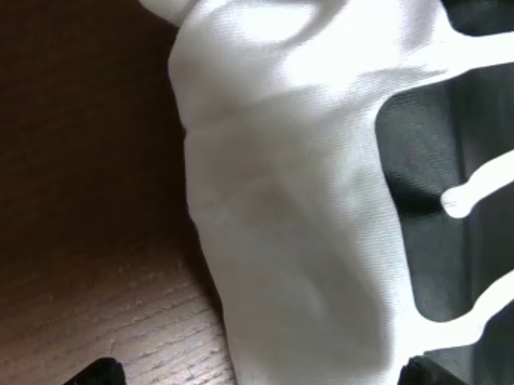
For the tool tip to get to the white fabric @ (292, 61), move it 0.7 cm to the right, 5.6 cm up and 3.4 cm forward.
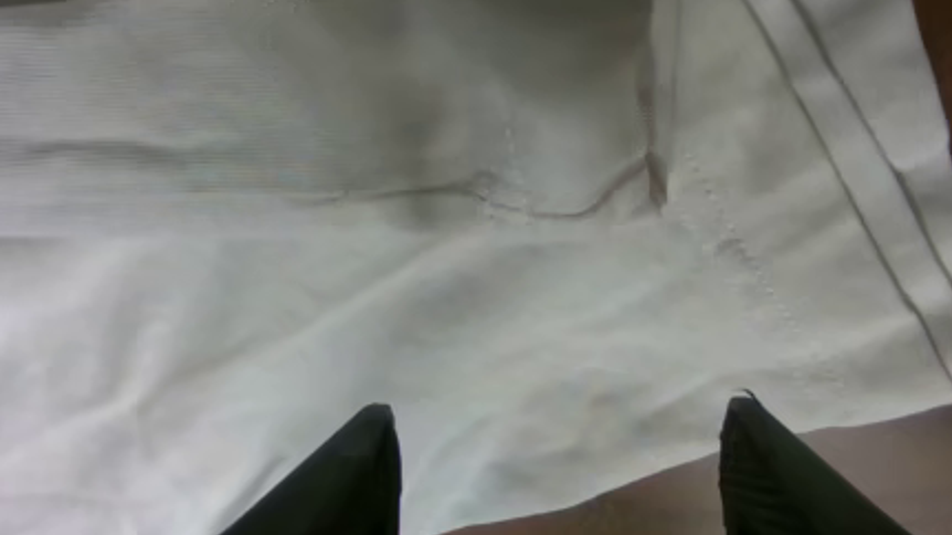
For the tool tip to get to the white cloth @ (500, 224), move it 0.9 cm to the left, 1.6 cm up and 3.8 cm forward.
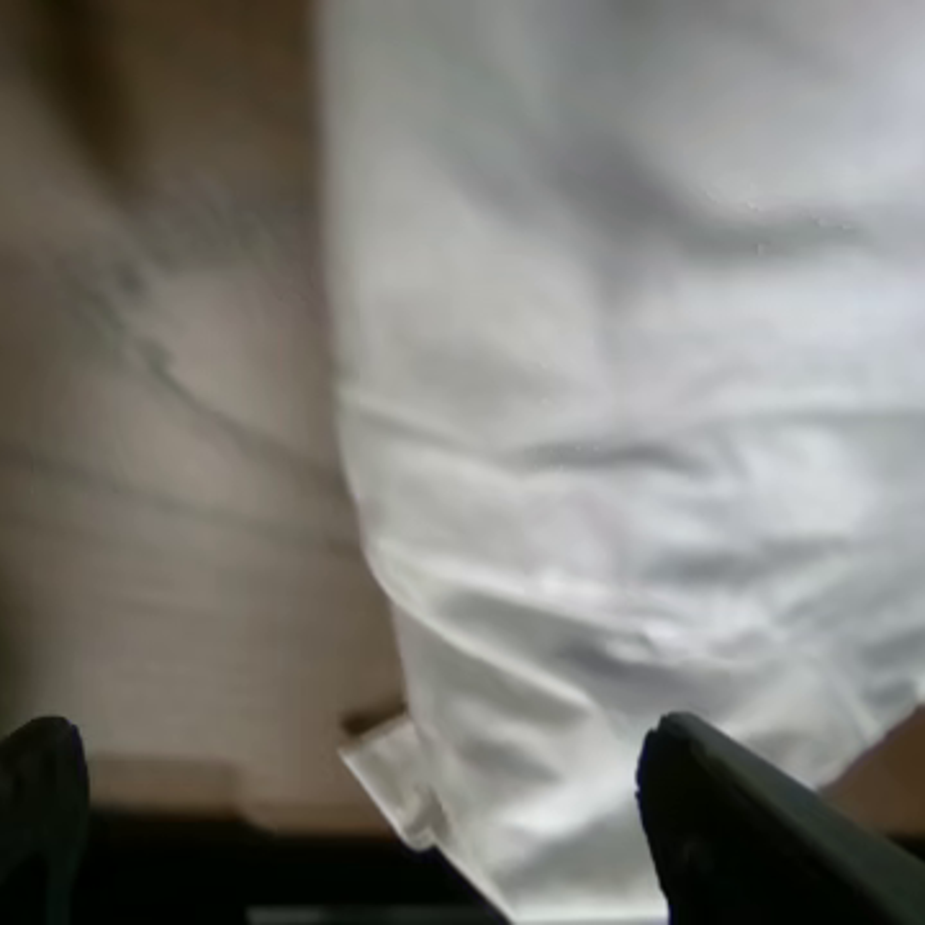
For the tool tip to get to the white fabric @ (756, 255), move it 7.4 cm to the right, 3.9 cm up and 8.5 cm forward.
